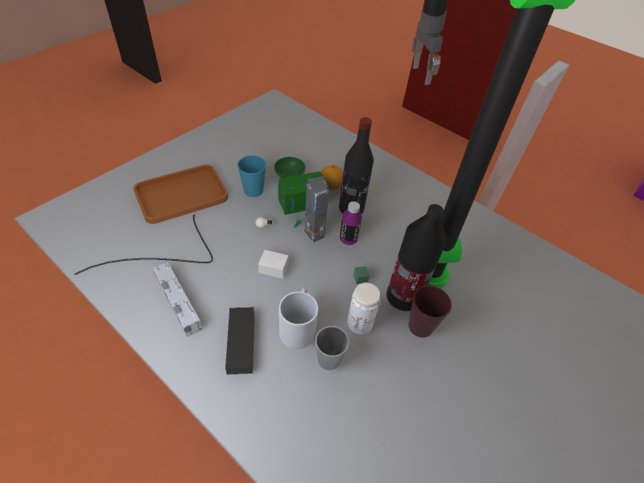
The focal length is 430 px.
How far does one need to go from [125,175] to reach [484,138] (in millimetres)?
1035

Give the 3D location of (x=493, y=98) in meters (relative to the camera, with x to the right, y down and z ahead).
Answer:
(0.295, -0.245, 0.746)

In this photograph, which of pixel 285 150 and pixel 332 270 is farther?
pixel 285 150

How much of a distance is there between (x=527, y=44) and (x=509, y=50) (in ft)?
0.091

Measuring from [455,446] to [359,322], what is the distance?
1.021 feet

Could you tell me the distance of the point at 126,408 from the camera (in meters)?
1.676

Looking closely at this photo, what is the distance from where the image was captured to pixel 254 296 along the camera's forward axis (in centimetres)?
106.9

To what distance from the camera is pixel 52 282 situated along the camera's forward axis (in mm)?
2020

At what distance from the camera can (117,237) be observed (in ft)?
3.809

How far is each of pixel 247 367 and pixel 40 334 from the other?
1.405 meters

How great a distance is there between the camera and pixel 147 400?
1.701m

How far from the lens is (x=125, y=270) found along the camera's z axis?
1095 mm

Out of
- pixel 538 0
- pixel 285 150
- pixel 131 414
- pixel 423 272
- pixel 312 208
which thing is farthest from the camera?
pixel 131 414

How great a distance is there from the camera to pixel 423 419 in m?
0.902

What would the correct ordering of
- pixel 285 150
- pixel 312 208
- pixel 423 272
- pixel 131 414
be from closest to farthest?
pixel 423 272 → pixel 312 208 → pixel 285 150 → pixel 131 414

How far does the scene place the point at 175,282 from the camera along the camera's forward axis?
1.026 m

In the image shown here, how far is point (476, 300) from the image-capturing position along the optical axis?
1.105 meters

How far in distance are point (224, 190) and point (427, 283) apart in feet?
2.124

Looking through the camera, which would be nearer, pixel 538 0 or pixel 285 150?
pixel 538 0

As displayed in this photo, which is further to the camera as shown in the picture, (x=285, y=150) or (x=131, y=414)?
(x=131, y=414)

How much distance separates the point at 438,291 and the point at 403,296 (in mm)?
83

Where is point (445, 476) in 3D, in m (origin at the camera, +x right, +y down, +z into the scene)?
(0.237, 0.451, 0.833)

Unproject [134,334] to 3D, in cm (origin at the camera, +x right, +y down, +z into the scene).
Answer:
(-42.5, 21.0, 98.3)
